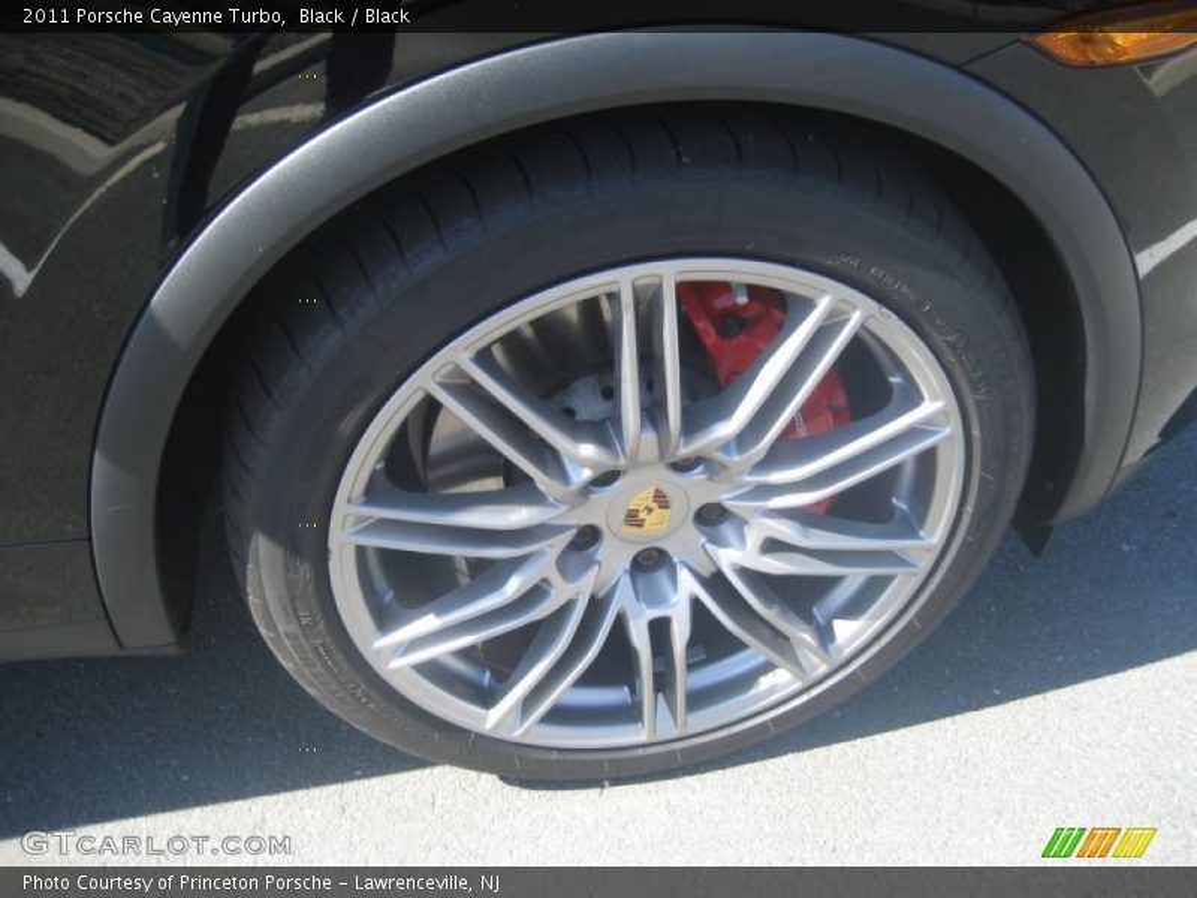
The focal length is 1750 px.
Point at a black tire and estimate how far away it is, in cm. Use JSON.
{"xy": [554, 238], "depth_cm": 144.6}
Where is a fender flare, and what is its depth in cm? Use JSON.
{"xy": [546, 99], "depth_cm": 137.8}
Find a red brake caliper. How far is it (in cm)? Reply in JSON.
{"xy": [750, 338], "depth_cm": 164.4}
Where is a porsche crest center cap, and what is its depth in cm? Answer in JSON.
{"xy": [647, 512], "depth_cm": 164.9}
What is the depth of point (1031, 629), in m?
1.98
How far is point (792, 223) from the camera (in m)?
1.48
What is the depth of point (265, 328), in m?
1.50
